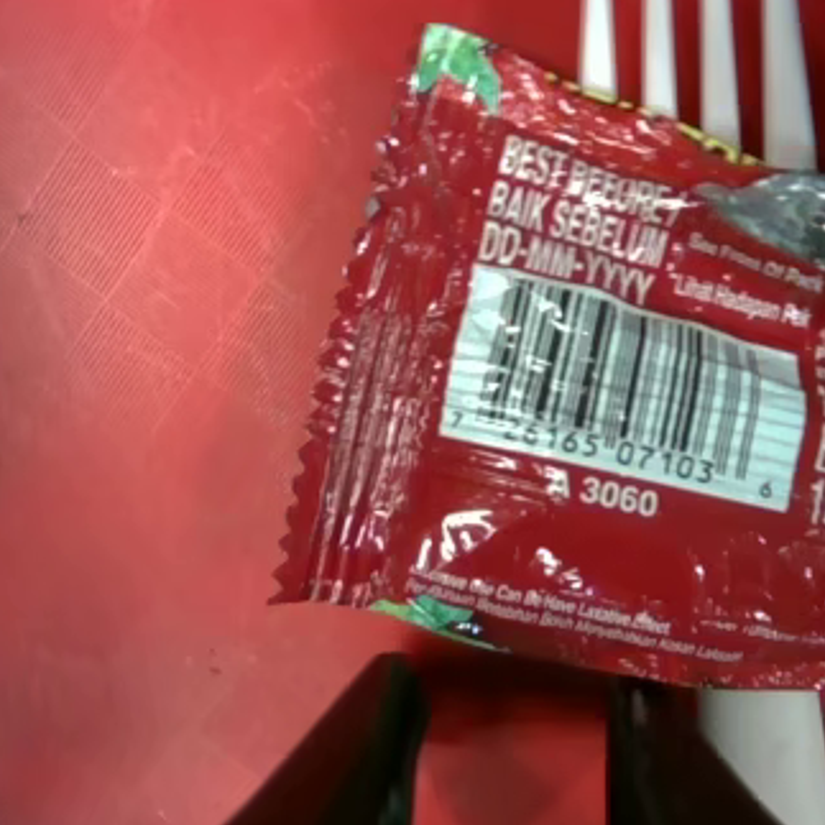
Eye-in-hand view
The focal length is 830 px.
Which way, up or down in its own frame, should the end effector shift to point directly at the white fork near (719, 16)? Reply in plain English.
You'd move up.
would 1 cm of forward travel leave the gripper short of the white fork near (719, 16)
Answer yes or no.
Yes
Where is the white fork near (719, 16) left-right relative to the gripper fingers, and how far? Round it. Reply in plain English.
My estimate is 2 cm right.
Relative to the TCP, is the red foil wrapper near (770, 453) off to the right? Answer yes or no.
Yes
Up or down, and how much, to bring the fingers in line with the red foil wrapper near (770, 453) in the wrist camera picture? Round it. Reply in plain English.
3 cm up.
